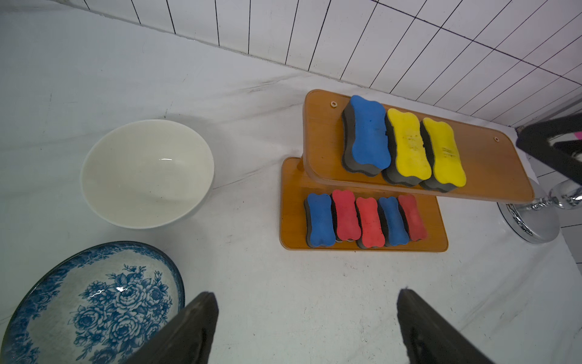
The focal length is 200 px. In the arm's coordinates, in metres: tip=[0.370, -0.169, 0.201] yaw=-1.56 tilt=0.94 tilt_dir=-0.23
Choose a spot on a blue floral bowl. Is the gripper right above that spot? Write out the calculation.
Blue floral bowl: at (91, 302)
Where the gripper would land: (256, 289)
Gap right in the picture ≈ -0.159 m
Gap up in the picture ≈ -0.009 m
Picture right, in the arm's axes = (cos(yaw), sin(yaw)) = (cos(-1.56), sin(-1.56)) = (0.011, -1.000)
Picture up, in the arm's axes = (-sin(yaw), cos(yaw)) = (1.000, 0.011)
Move = gap right × picture right + gap up × picture up = -0.159 × (0.011, -1.000) + (-0.009) × (1.000, 0.011) = (-0.011, 0.159) m
New position = tip + move = (0.370, -0.169) + (-0.011, 0.159) = (0.359, -0.010) m
Distance to move = √((-0.011)² + 0.159²) = 0.159 m
Lined up (within 0.02 m)? 0.159 ≥ 0.02, so no
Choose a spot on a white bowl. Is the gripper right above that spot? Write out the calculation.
White bowl: at (148, 173)
Where the gripper would land: (256, 289)
Gap right in the picture ≈ -0.150 m
Gap up in the picture ≈ 0.128 m
Picture right, in the arm's axes = (cos(yaw), sin(yaw)) = (cos(-1.56), sin(-1.56)) = (0.011, -1.000)
Picture up, in the arm's axes = (-sin(yaw), cos(yaw)) = (1.000, 0.011)
Move = gap right × picture right + gap up × picture up = -0.150 × (0.011, -1.000) + 0.128 × (1.000, 0.011) = (0.126, 0.151) m
New position = tip + move = (0.370, -0.169) + (0.126, 0.151) = (0.496, -0.018) m
Distance to move = √(0.126² + 0.151²) = 0.197 m
Lined up (within 0.02 m)? 0.197 ≥ 0.02, so no
